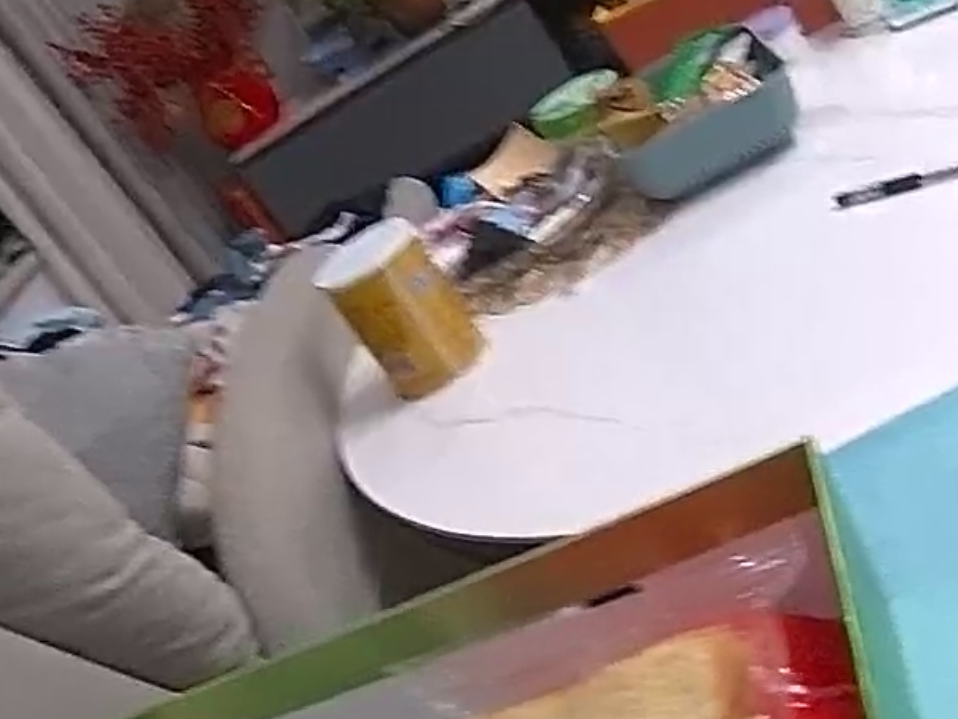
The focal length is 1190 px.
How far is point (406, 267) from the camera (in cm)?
85.2
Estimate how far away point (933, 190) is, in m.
0.682
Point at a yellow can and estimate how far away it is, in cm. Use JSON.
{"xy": [404, 309], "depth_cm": 85.5}
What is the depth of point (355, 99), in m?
2.189
